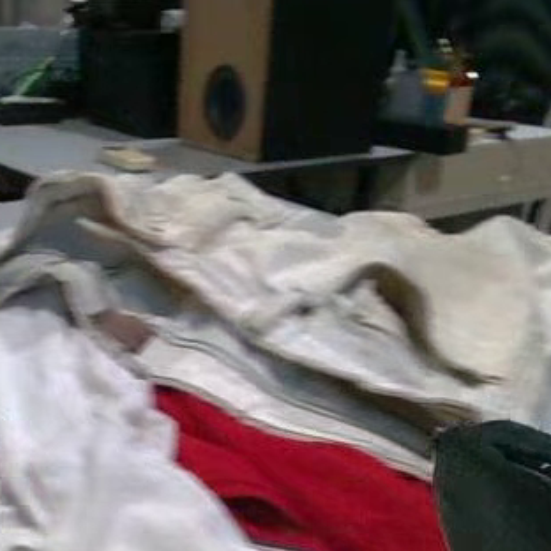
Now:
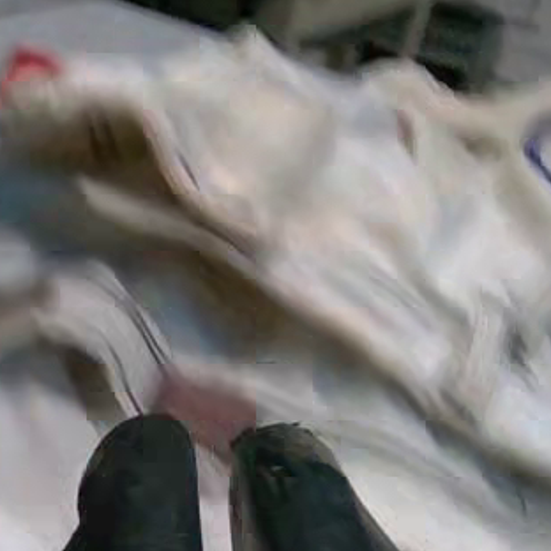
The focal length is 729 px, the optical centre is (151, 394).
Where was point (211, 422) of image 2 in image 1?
[128, 332]
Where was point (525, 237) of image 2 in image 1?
[342, 266]
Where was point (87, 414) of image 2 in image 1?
[69, 325]
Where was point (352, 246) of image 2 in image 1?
[224, 259]
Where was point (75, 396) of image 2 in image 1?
[60, 313]
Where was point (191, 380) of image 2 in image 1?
[121, 314]
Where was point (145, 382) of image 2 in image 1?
[94, 308]
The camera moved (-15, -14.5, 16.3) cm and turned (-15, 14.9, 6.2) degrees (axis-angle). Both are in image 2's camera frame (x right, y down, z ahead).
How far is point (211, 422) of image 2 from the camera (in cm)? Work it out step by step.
Same point in image 1: (128, 332)
Lens distortion: small
With the camera's turn undone = (128, 332) rotated by (15, -14.9, -6.2) degrees = (-95, 136)
Disparity in x = -95 − 211 = -306 px
Pixels from centre = -95 − 151 = -246 px
Depth = (focal length × move right − pixels from centre × move ahead) ÷ disparity = (729 × (-15) − (-246) × 16.3) ÷ (-306) = (-10935 − (-4009.8)) ÷ (-306) = -6925.2 ÷ (-306) = 22.6 cm
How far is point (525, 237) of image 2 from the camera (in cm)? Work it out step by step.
Same point in image 1: (342, 266)
Lens distortion: small
With the camera's turn undone = (342, 266) rotated by (15, -14.9, -6.2) degrees = (129, 51)
Disparity in x = 129 − 525 = -396 px
Pixels from centre = 129 − 151 = -22 px
Depth = (focal length × move right − pixels from centre × move ahead) ÷ disparity = (729 × (-15) − (-22) × 16.3) ÷ (-396) = (-10935 − (-358.6)) ÷ (-396) = -10576.4 ÷ (-396) = 26.7 cm
